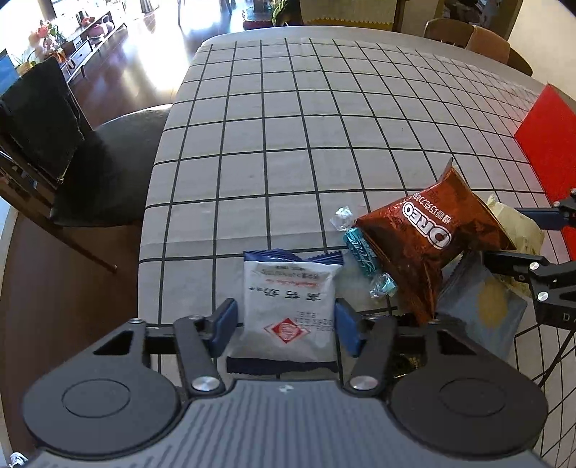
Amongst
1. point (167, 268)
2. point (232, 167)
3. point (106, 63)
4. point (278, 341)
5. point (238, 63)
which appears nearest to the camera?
point (278, 341)

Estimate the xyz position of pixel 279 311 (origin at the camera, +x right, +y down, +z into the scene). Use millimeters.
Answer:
(-3, 37, 140)

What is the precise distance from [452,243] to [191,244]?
0.171 meters

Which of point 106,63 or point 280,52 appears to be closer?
point 280,52

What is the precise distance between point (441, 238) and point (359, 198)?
0.086 metres

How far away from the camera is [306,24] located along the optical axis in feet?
4.441

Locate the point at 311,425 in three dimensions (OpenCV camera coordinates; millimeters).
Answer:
(5, 39, 47)

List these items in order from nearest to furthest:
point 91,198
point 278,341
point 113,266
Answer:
point 278,341 → point 91,198 → point 113,266

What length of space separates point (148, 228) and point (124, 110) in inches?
76.54

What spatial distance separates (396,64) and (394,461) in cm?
43.3

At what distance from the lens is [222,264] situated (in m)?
0.182

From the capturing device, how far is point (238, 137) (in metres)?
0.234

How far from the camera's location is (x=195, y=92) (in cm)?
27.0

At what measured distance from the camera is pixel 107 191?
0.574m

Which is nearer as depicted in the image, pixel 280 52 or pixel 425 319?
pixel 425 319

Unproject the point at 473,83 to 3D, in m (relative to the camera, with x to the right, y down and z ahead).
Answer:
(0.318, -0.267, 0.315)

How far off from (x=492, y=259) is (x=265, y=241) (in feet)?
0.522

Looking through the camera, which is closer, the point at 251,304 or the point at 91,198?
the point at 251,304

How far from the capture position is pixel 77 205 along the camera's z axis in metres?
0.566

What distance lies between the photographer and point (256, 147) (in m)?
0.228

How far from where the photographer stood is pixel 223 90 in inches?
10.61

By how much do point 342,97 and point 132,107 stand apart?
1.892 m

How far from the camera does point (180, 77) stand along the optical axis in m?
1.679
